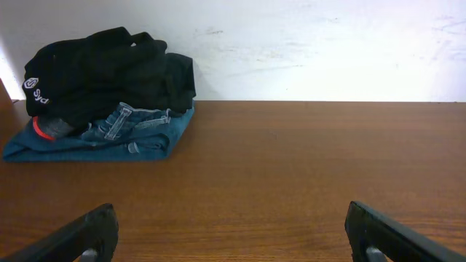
Hey, could you tell me where the small white logo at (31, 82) sits relative to the gripper camera? Give me x, y, z in centimetres, with the axes defined as x right, y down, z forward.
(-30.6, -7.5, 35.4)

